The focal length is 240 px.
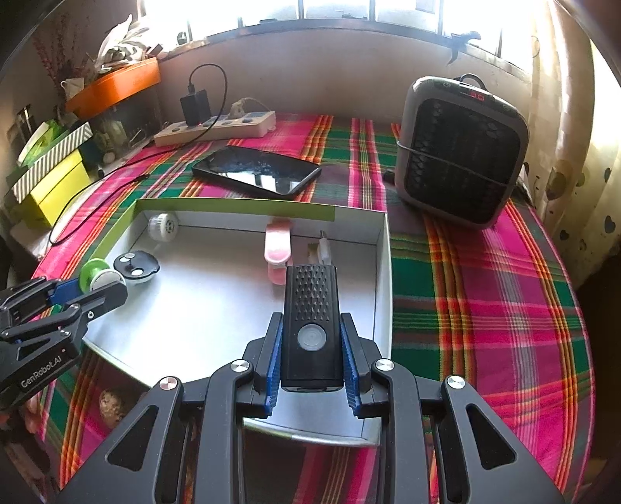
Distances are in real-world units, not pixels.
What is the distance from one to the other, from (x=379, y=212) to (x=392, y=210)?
0.220 feet

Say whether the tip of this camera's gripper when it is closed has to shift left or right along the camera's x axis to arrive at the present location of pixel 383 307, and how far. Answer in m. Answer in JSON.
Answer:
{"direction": "right", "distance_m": 0.041}

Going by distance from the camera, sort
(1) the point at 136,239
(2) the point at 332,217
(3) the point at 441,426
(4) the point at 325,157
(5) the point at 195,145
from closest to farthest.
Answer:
(3) the point at 441,426 < (2) the point at 332,217 < (1) the point at 136,239 < (4) the point at 325,157 < (5) the point at 195,145

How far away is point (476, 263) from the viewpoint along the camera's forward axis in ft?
0.589

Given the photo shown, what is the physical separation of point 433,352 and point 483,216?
5.35 inches

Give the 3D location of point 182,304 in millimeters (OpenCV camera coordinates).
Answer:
(-96, 33, 161)

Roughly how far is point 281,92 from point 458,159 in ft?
1.386

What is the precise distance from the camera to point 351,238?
18.8 centimetres

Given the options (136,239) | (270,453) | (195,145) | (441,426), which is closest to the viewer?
(441,426)

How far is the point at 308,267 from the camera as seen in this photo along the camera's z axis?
130mm

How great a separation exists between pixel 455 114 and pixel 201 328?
0.823ft

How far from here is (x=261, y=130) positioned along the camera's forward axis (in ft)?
1.142

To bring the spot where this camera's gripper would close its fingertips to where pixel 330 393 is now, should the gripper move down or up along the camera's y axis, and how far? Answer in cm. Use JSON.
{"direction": "down", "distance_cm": 4.0}

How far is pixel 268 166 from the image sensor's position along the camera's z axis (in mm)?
264

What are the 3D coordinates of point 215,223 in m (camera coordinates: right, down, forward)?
(-0.084, -0.034, 0.204)

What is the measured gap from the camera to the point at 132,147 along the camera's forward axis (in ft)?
1.373

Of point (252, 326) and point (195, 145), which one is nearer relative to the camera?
point (252, 326)

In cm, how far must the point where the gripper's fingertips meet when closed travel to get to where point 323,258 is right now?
5.5

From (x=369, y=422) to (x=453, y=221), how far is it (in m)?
0.192

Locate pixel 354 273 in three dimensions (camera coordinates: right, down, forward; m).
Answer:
(0.034, 0.009, 0.174)

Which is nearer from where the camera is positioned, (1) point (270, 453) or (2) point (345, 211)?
(1) point (270, 453)

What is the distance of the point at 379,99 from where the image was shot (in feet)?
1.276

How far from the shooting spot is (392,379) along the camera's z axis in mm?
71

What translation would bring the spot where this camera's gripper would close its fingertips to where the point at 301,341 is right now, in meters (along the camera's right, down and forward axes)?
(-0.004, 0.000, -0.026)

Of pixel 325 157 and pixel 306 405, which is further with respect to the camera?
pixel 325 157

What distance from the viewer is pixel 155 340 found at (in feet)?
0.465

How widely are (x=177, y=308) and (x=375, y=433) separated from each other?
15.5 cm
